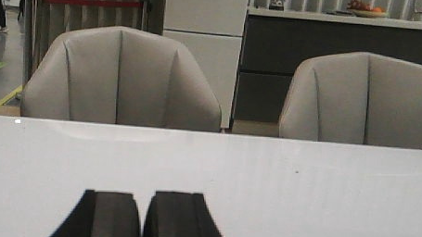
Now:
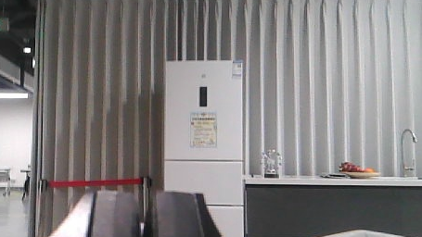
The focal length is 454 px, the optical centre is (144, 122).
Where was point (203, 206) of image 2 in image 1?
on the gripper
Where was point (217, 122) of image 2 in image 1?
out of view
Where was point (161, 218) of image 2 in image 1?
on the gripper
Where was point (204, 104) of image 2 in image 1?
out of view
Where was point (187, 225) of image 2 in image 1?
on the gripper
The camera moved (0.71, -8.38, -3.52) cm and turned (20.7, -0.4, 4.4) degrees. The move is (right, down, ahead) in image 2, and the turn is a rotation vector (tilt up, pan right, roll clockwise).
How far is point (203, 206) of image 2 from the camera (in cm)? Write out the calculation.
Match in image 1: it moves with the camera, so can't triangulate
Depth by eye ≈ 10.7 cm
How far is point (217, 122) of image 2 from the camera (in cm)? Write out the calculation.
Match in image 1: out of view, so can't triangulate
Depth by eye ≈ 354.3 cm
